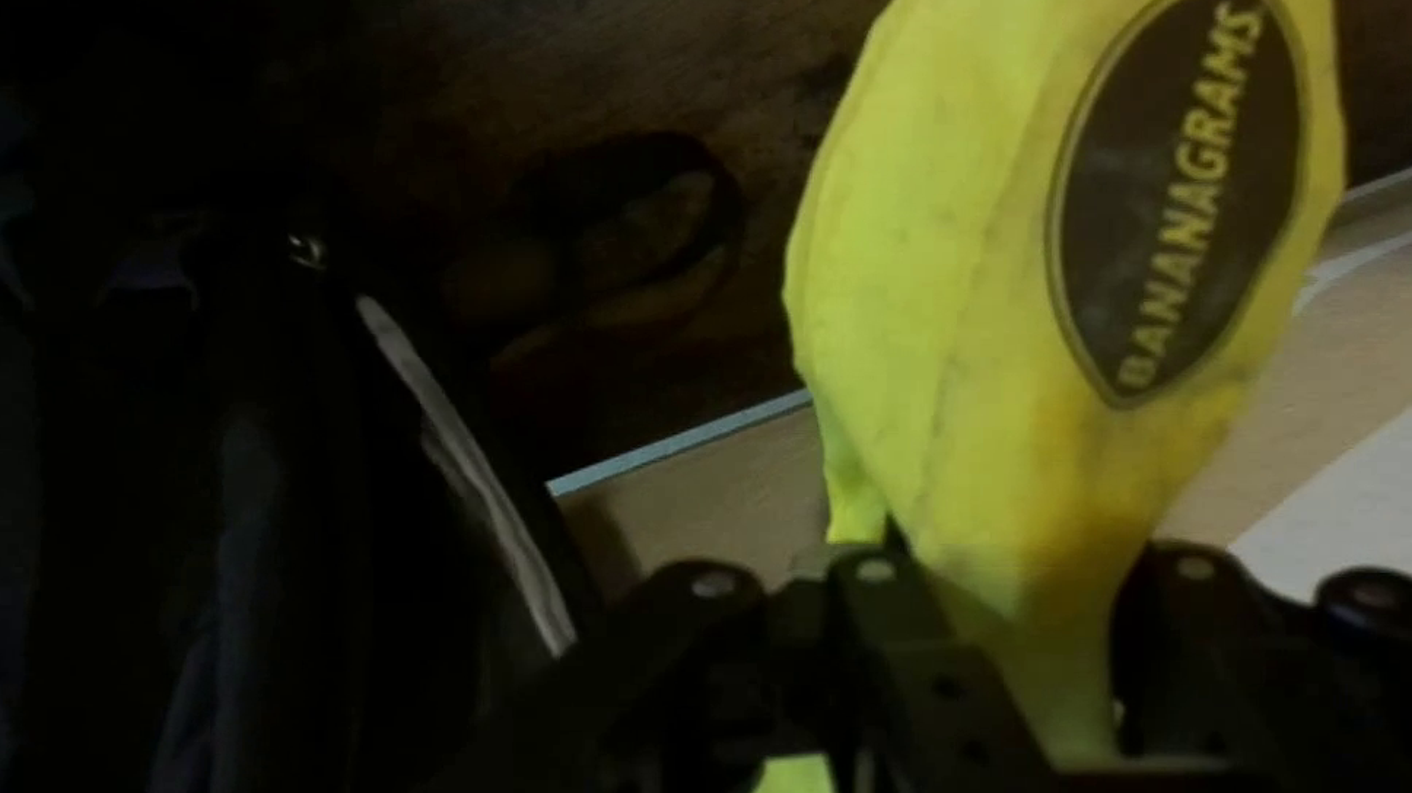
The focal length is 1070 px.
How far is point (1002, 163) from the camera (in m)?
0.13
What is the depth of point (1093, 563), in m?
0.14
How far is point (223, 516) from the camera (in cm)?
25.3
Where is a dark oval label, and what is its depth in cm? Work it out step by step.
Location: (1179, 181)
Edge pixels: (1067, 140), (1274, 241)
Apparent span = sqrt((1274 - 1067)^2 + (241 - 140)^2) = 230 px
Real span: about 2.8 cm
Depth = focal length * real span / apparent span = 1070 * 2.8 / 230 = 13.0 cm
